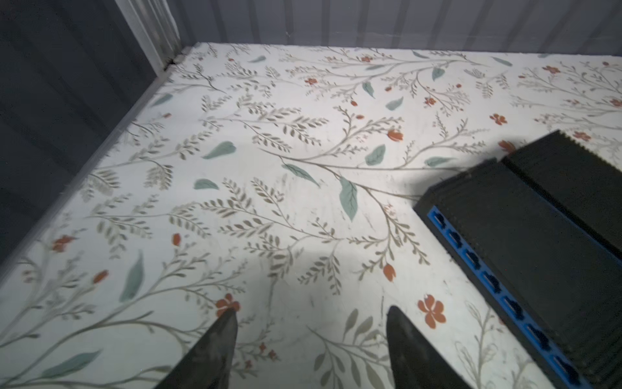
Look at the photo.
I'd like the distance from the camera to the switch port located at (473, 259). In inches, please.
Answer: Around 5.3 in
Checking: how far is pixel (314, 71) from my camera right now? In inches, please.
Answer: Around 11.4 in
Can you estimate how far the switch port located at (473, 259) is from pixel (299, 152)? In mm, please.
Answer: Around 154 mm
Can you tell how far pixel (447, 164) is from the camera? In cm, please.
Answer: Around 19.9 cm
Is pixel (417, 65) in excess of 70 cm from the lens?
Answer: No
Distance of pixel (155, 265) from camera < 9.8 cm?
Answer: No
